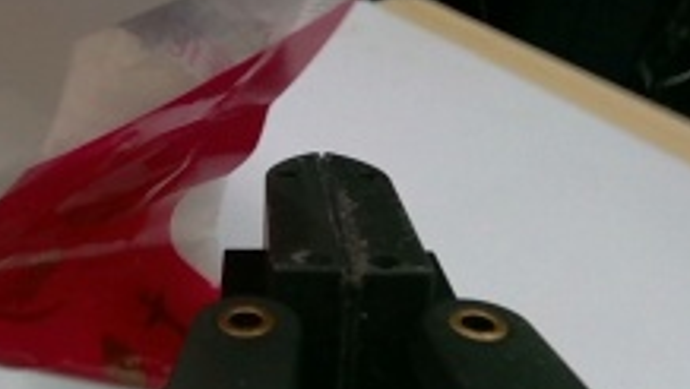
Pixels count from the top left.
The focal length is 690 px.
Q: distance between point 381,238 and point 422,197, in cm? Around 30.5 centimeters.
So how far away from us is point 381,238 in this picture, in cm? Around 8.2 centimeters.
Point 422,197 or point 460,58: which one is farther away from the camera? Point 460,58.
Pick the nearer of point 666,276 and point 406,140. Point 666,276.
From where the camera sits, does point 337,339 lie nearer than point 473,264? Yep.
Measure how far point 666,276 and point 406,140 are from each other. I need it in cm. Around 15.4 centimeters.
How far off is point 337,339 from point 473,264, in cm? Around 28.0 centimeters.
